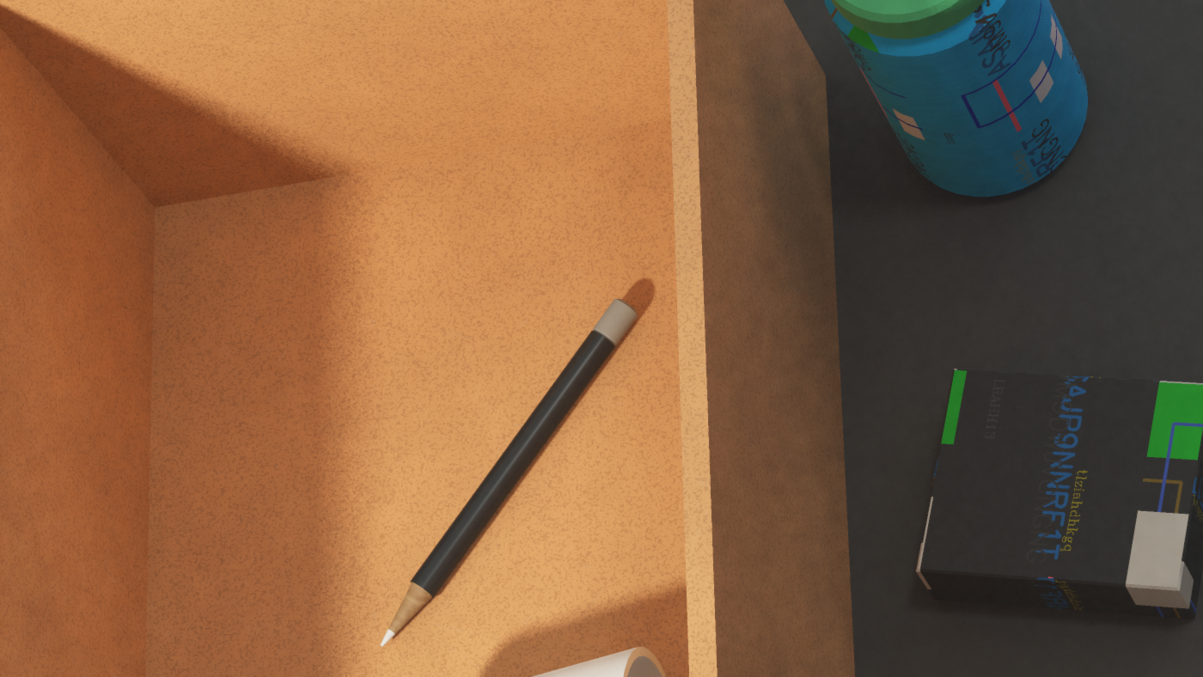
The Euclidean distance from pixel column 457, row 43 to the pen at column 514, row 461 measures 0.14 metres.
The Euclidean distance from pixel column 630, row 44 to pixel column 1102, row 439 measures 0.22 metres.
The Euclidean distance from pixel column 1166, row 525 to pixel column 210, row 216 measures 0.39 metres.
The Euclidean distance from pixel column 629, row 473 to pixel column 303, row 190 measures 0.18 metres.
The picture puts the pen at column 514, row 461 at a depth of 1.68 metres.
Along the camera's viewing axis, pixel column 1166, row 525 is 1.58 metres out.
